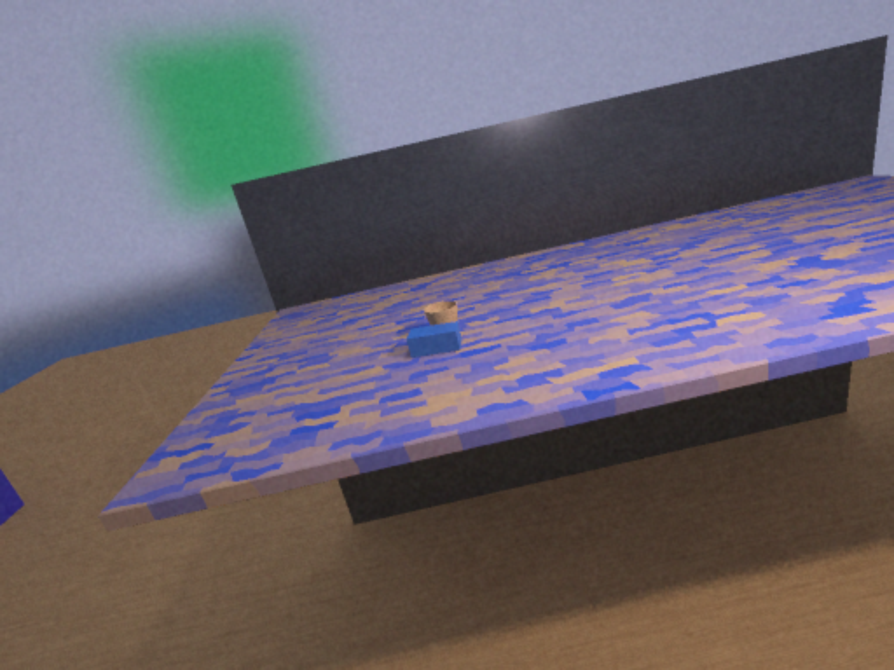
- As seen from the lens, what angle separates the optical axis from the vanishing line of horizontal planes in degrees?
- 21 deg
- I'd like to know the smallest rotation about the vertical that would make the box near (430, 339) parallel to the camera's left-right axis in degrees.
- 6 deg
